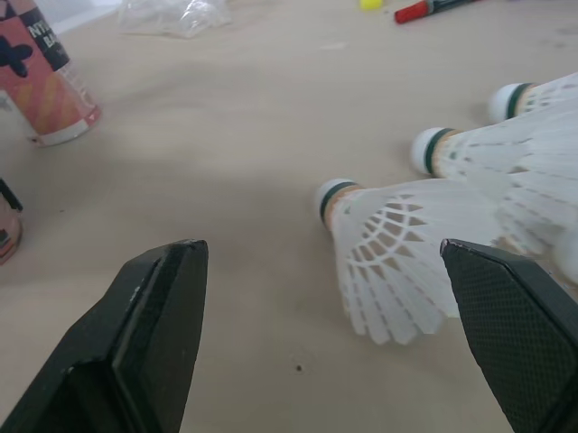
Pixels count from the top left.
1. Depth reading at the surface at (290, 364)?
~5 inches
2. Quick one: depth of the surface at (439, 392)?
~4 inches
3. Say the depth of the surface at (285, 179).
~8 inches
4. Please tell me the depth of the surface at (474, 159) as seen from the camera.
~7 inches
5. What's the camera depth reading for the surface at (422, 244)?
~5 inches
